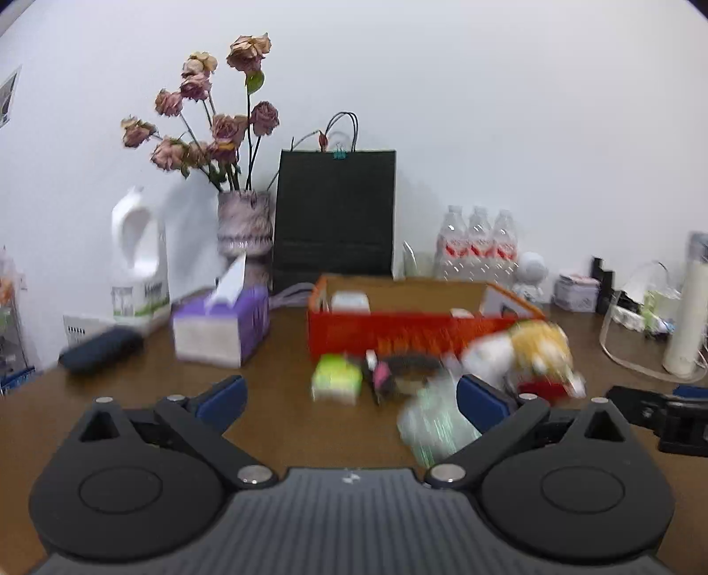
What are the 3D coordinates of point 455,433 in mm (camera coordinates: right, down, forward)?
(78, 104, 228)

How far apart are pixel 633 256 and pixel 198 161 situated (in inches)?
46.37

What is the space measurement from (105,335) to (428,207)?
70.3 centimetres

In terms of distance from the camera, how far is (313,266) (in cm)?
68.7

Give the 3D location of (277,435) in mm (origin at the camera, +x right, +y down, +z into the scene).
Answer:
(-68, 124, 273)

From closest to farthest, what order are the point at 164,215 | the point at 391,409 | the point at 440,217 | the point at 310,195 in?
1. the point at 391,409
2. the point at 310,195
3. the point at 440,217
4. the point at 164,215

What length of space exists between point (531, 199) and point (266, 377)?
72.7 centimetres

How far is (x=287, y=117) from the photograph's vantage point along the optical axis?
72.0cm

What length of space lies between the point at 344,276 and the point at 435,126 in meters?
0.42

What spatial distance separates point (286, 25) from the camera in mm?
652

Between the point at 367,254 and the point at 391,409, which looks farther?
the point at 367,254

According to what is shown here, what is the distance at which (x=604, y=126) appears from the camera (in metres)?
0.63

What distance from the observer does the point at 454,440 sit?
0.22 meters

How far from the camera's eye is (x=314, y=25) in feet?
2.13

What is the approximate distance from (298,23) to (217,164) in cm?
46.7

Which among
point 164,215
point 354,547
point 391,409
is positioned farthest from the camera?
point 164,215

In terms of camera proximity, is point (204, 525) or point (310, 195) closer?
point (204, 525)

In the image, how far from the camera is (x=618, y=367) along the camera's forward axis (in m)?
0.38

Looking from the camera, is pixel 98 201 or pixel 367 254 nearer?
pixel 367 254

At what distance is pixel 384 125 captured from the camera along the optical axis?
708 mm

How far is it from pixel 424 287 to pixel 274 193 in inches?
15.48

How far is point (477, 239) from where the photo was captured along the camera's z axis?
2.337ft

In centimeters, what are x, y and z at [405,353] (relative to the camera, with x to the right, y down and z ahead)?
(6.5, 6.9, 39.6)
